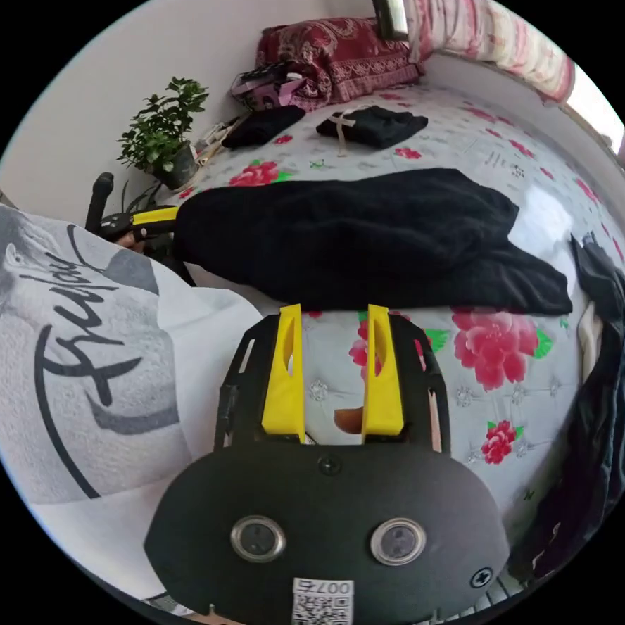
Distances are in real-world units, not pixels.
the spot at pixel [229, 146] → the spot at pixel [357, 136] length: 23 inches
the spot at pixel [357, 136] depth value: 18 inches
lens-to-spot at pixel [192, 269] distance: 18 inches
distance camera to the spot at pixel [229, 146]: 26 inches
